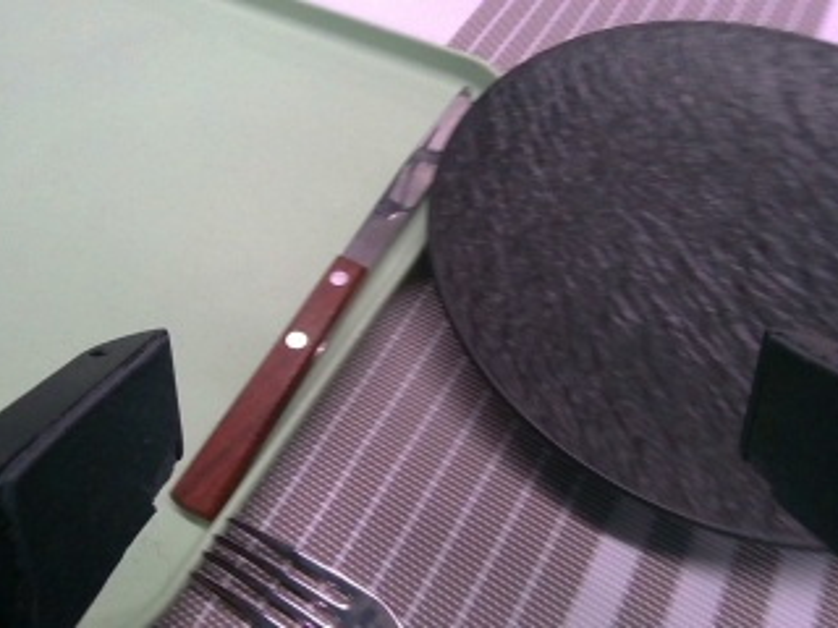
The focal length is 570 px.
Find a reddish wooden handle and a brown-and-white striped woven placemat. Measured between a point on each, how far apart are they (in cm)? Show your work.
Reddish wooden handle: pixel (210, 477), depth ≈ 17.9 cm
Brown-and-white striped woven placemat: pixel (420, 490), depth ≈ 17.8 cm
Offset in the image plane ≈ 6.6 cm
Depth offset = 17.9 − 17.8 = 0.1 cm
Distance = √(offset in the image plane² + depth offset²) = √(6.6² + 0.1²) = 6.6 cm
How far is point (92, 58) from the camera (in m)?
0.290
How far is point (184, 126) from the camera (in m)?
0.262
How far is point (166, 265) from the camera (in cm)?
22.5
